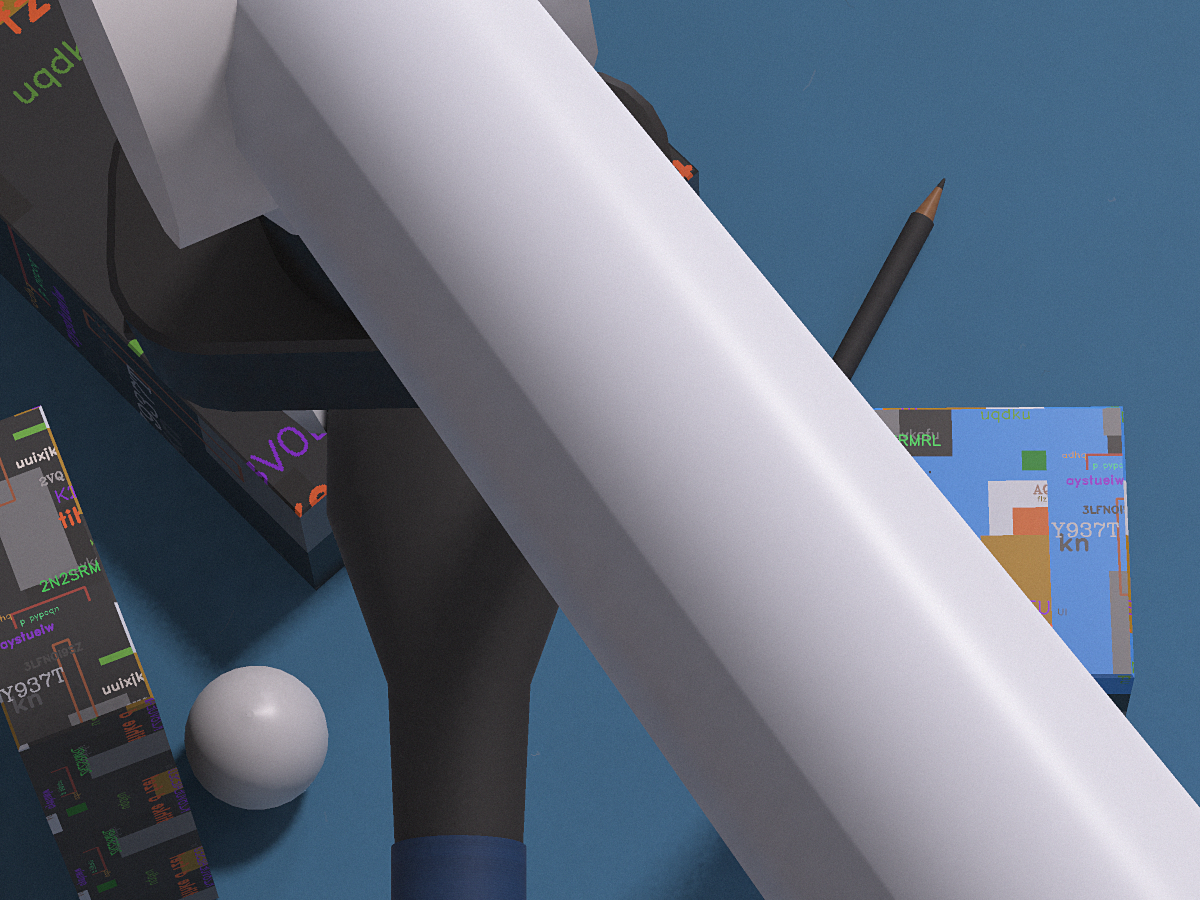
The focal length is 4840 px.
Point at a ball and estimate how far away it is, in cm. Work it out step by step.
Location: (256, 737)
Opposite edges: (224, 801), (288, 674)
Apparent size = √((288 - 224)² + (801 - 674)²) = 142 px
Actual size ≈ 4.2 cm
Depth = focal length · actual size / apparent size = 4840 · 4.2 / 142 = 143.2 cm
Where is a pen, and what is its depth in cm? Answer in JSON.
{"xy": [887, 284], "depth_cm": 151.1}
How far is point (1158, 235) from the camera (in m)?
1.524
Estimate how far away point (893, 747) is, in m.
0.627
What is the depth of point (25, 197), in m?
1.469
